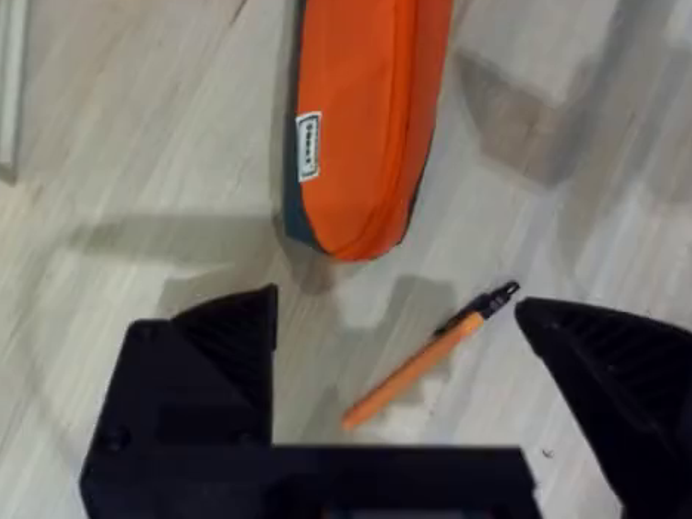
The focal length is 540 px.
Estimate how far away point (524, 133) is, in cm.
36.3
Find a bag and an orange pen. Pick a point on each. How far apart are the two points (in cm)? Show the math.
Bag: pixel (364, 120), depth ≈ 26.8 cm
Orange pen: pixel (431, 355), depth ≈ 34.6 cm
Difference across the image ≈ 14.2 cm
Depth difference = 34.6 − 26.8 = 7.8 cm
Distance = √(difference across the image² + depth difference²) = √(14.2² + 7.8²) = 16.2 cm
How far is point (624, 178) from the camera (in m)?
0.369
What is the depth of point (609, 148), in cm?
36.9
